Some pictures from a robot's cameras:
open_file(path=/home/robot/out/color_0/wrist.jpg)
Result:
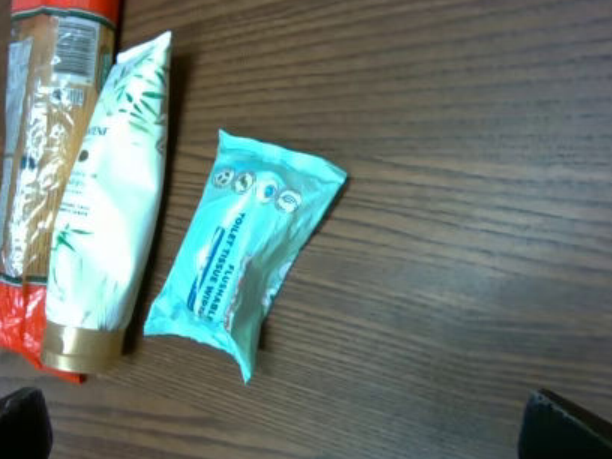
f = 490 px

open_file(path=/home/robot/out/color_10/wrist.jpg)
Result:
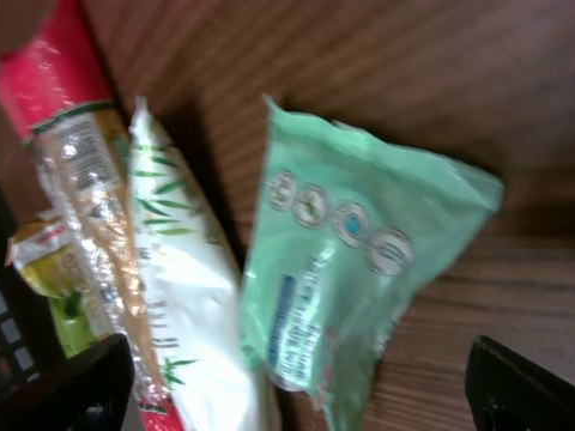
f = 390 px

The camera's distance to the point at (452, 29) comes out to 10.7cm.
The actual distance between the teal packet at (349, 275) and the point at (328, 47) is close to 7.8cm.
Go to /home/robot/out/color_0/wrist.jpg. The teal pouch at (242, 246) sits 26.2cm from the camera.
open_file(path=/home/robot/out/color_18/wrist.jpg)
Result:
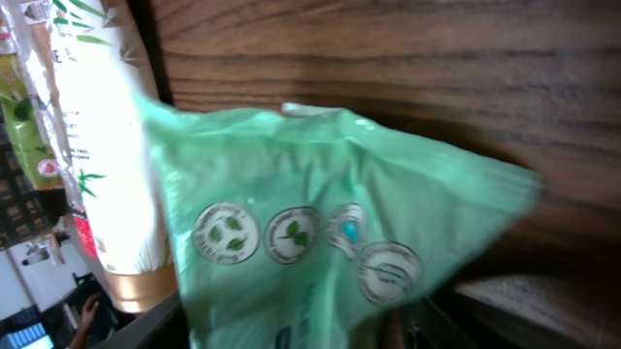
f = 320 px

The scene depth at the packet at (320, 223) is 7.6cm.
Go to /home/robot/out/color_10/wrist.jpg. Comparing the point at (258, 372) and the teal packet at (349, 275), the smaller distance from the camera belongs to the teal packet at (349, 275).
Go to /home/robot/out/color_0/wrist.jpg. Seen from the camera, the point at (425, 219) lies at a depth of 25.5cm.
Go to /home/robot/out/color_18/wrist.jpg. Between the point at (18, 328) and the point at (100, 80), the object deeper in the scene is the point at (18, 328).
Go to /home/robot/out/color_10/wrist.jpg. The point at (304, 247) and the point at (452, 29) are 7.9cm apart.
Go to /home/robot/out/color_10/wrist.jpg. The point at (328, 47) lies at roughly 13.3cm from the camera.
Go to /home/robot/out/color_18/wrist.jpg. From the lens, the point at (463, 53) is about 6.7cm away.
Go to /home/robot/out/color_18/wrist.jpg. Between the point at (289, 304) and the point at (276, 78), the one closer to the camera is the point at (289, 304).
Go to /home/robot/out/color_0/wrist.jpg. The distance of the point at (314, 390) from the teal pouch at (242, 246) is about 8.9cm.
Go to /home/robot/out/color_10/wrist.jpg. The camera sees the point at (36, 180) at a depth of 38.1cm.
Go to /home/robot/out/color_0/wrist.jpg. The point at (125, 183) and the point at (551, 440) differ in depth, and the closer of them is the point at (551, 440).
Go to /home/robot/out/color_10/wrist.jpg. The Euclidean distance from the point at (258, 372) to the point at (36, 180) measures 31.5cm.
